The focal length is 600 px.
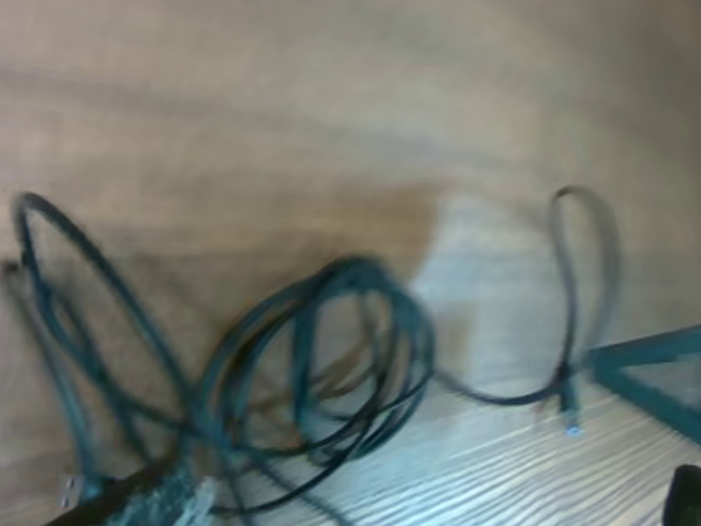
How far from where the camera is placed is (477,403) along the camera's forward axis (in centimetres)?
34.8

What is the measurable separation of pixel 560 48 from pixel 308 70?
21.7 centimetres

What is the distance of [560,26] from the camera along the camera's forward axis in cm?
40.2

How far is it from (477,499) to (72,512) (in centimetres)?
31.4

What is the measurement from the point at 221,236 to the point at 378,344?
0.097 m

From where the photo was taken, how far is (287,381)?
268mm

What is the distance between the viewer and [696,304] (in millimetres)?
567

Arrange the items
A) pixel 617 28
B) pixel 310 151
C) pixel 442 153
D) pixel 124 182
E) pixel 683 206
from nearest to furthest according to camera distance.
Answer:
pixel 124 182 → pixel 310 151 → pixel 442 153 → pixel 617 28 → pixel 683 206

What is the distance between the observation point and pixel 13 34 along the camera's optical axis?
0.206 m

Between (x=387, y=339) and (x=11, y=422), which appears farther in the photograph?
(x=387, y=339)

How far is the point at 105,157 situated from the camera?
0.223 m

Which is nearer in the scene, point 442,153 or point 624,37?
point 442,153

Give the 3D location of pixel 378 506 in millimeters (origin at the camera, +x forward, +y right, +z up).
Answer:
(300, 14, -124)

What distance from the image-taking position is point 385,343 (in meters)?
0.303

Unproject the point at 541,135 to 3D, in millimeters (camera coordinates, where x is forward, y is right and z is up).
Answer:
(390, 129, 86)

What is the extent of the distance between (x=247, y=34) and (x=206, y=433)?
163 millimetres

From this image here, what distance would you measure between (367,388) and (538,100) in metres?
0.226

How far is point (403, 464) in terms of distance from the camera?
0.311 metres

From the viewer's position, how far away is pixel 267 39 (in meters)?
0.262

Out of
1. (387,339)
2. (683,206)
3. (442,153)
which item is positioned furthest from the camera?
(683,206)

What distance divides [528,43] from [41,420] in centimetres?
33.8

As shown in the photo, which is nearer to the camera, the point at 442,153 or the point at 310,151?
the point at 310,151

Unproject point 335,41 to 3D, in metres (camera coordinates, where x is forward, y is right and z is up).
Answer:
(0.284, -0.006, 0.103)
